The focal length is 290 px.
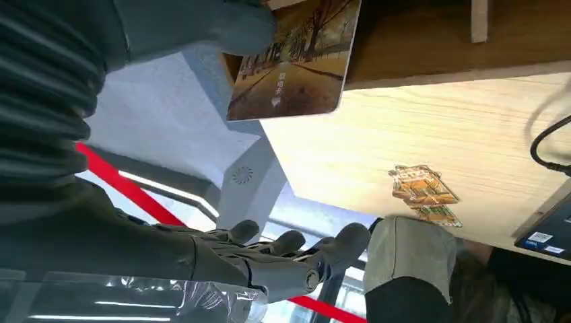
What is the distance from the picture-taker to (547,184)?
304 mm

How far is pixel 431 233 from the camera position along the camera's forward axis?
459mm

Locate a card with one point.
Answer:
(289, 64)

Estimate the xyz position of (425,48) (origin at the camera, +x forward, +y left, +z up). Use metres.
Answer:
(0.097, -0.047, 0.039)

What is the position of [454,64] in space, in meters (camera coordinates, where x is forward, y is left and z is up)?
(0.086, -0.050, 0.030)

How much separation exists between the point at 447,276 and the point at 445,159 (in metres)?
0.209

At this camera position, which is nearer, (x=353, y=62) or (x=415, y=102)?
(x=353, y=62)

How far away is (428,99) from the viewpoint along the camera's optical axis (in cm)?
27.3

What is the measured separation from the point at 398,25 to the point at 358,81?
0.105ft

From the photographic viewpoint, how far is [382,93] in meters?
0.288

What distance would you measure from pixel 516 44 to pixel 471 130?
236 millimetres

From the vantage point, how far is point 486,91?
24.4 centimetres

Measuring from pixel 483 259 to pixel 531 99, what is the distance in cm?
37.1

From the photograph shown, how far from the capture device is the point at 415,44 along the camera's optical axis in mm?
100

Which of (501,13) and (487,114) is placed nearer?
(501,13)

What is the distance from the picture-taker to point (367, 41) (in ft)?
0.374

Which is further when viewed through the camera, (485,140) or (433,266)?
(433,266)

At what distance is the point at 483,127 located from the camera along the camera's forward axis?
275 mm
